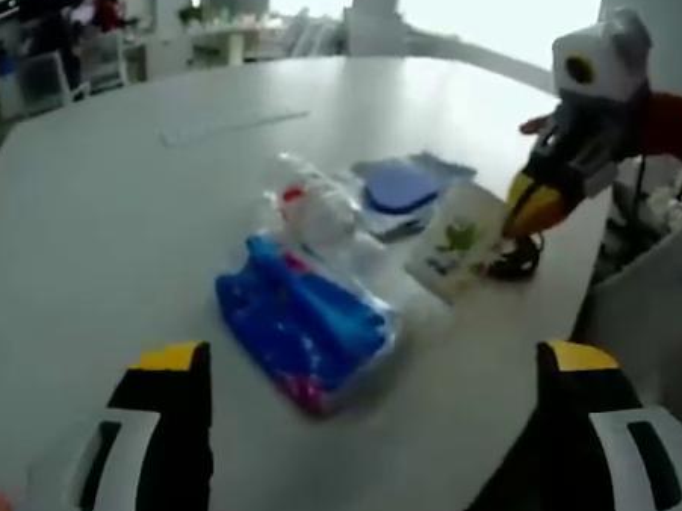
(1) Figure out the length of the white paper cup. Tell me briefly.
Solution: Around 8.0 centimeters, longest side.
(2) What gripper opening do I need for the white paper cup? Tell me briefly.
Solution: Around 4.9 centimeters across.
